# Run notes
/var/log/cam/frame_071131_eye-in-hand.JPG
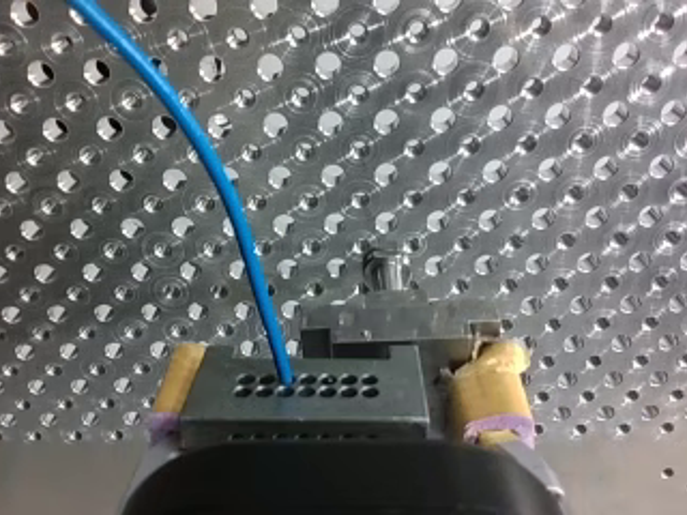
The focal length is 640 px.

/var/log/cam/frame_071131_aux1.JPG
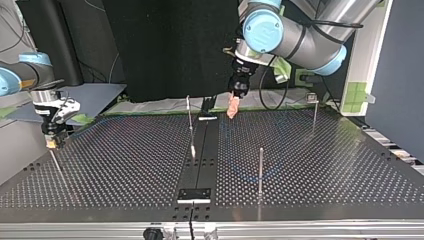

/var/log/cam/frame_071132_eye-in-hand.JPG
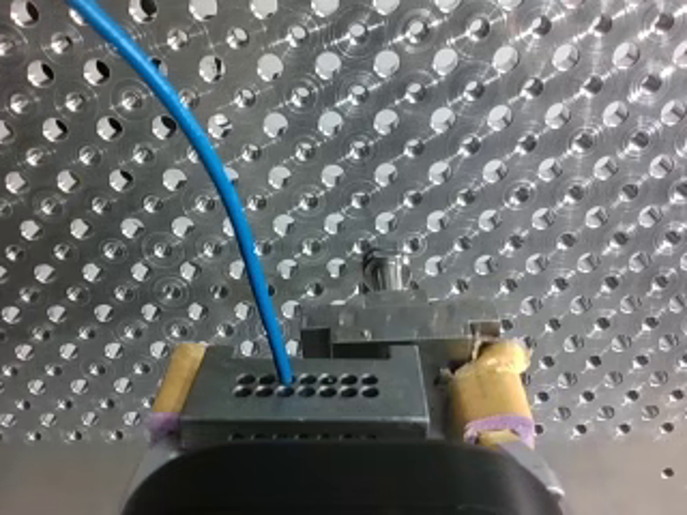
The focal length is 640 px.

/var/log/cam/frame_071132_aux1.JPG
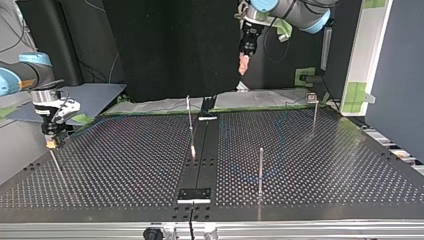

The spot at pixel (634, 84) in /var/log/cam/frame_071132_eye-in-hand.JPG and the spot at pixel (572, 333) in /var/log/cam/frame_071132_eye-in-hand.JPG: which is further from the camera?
The spot at pixel (572, 333) in /var/log/cam/frame_071132_eye-in-hand.JPG
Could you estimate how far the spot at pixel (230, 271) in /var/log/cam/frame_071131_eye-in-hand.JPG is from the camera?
Roughly 0.264 metres
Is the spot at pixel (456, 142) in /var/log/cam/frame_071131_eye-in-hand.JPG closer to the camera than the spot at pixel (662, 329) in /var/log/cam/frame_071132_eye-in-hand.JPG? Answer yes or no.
Yes
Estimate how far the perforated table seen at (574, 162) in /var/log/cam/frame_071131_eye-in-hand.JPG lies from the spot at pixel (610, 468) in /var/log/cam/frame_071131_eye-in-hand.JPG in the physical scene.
Roughly 0.162 metres
